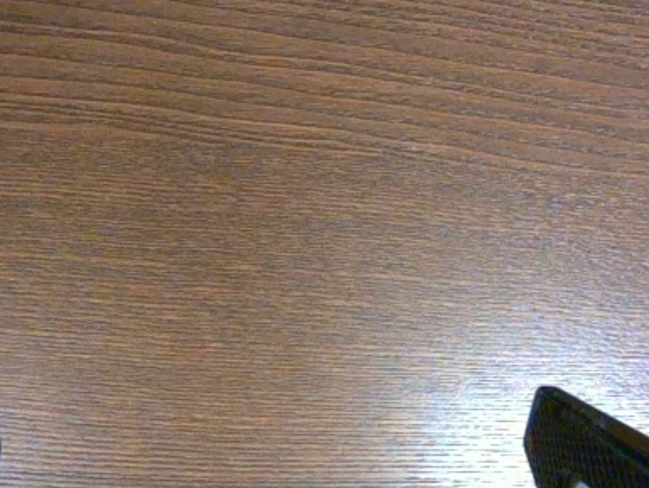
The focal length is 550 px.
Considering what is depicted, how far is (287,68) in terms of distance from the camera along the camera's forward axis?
0.189 metres

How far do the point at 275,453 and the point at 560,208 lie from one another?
144 mm

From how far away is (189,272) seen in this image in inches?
7.69

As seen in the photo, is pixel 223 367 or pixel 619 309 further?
pixel 619 309

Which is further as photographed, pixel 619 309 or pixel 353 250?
pixel 619 309

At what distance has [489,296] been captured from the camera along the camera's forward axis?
0.720 feet

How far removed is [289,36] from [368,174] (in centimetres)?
5.6

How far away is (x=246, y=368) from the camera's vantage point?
0.206 metres

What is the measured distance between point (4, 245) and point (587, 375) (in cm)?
23.0

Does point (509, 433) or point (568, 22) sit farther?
point (509, 433)

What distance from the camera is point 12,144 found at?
175 mm

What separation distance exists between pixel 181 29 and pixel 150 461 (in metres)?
0.159

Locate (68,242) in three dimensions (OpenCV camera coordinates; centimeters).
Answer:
(-9.1, -0.1, 18.5)

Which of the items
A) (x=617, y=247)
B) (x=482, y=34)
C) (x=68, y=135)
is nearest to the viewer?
(x=68, y=135)

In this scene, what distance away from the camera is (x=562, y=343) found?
22.9 centimetres

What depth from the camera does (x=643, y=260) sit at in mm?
229

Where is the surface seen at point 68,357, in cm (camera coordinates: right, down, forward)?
(-9.4, 4.1, 19.2)

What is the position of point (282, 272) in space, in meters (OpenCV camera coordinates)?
(-0.016, 0.010, 0.202)

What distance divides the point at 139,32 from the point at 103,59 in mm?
15

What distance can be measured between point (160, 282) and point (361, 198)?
79mm

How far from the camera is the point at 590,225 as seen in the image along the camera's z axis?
8.75 inches

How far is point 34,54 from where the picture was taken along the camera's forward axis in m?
0.172

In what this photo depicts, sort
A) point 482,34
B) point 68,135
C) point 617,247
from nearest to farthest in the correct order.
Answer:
point 68,135
point 482,34
point 617,247
